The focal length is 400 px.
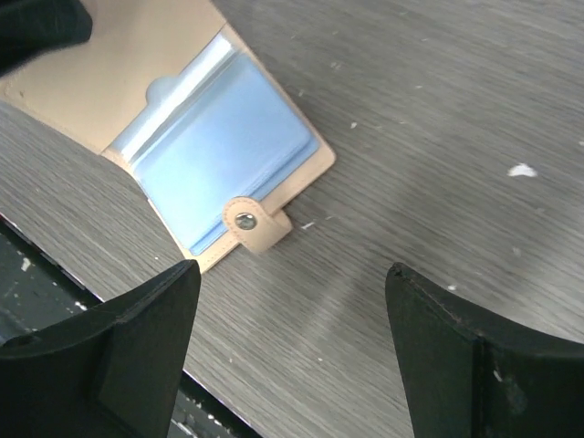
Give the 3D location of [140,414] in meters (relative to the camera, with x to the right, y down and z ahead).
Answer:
(-0.037, 0.048, 0.096)

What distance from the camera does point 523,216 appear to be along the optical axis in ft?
0.588

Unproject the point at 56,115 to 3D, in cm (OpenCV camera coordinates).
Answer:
(-12.0, -5.3, 20.1)

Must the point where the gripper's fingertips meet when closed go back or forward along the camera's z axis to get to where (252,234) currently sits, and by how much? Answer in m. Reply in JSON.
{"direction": "forward", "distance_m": 0.043}

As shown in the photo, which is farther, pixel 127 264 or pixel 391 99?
pixel 127 264

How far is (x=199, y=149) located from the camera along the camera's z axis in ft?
0.730

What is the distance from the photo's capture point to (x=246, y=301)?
0.224 meters

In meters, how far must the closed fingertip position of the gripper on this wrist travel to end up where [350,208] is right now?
0.069

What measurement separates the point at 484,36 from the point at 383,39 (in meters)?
0.047

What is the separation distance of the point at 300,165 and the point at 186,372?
0.141 metres

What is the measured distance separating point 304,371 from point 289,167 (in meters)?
0.110

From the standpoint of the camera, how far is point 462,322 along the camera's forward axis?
86 millimetres

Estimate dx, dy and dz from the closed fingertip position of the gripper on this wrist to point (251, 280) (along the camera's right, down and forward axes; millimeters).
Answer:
(-22, 15, 74)

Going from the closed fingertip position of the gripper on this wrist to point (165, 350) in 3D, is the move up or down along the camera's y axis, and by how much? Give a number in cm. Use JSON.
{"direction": "down", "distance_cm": 1.8}

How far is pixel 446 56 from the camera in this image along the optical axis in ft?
0.627

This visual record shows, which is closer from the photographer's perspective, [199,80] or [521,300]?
[521,300]

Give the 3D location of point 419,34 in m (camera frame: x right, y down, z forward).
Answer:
(0.063, -0.092, 0.195)

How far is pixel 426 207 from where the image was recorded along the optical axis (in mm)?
193

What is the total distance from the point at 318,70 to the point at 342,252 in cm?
9.8

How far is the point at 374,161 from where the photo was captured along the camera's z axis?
202mm

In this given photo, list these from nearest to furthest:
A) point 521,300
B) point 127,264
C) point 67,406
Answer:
1. point 67,406
2. point 521,300
3. point 127,264

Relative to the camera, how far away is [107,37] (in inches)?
7.54

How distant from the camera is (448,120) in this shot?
0.190m

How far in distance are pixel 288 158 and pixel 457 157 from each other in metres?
0.083

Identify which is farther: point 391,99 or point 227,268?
point 227,268

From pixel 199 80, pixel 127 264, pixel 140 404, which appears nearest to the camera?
pixel 140 404

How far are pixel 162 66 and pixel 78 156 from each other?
98 millimetres
